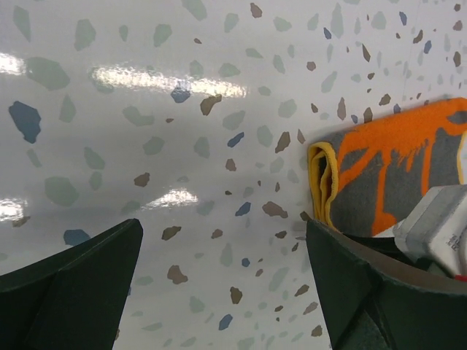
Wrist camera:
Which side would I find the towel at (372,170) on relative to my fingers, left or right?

right

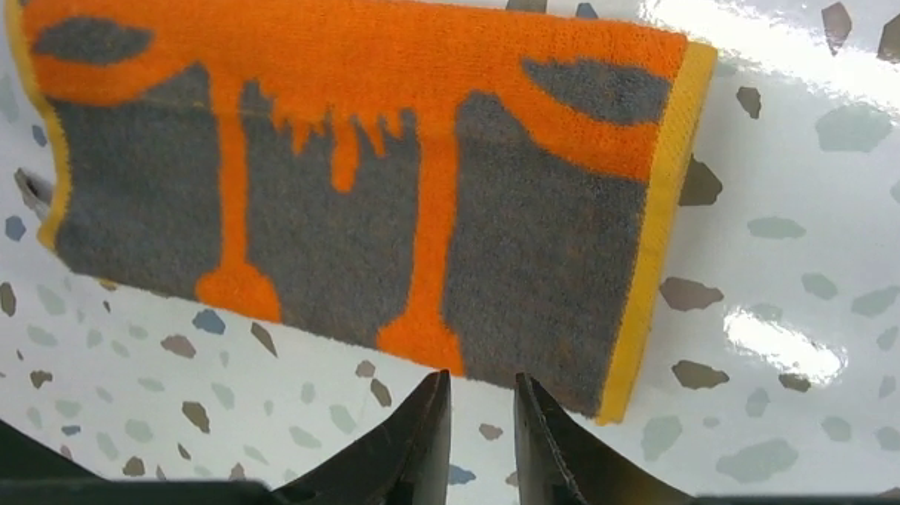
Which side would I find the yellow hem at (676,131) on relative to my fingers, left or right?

right

